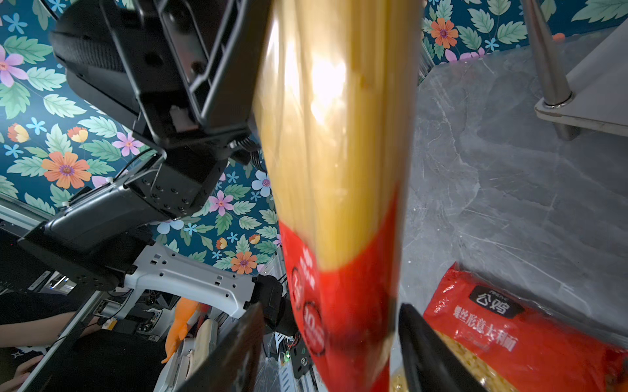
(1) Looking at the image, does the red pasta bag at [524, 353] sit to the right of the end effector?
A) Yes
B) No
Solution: A)
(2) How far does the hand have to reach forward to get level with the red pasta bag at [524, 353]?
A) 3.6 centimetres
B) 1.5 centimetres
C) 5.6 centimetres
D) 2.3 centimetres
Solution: C)
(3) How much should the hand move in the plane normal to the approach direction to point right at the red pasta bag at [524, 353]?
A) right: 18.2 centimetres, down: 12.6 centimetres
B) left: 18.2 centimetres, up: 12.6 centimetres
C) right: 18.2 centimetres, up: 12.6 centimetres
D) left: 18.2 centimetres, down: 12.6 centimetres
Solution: A)
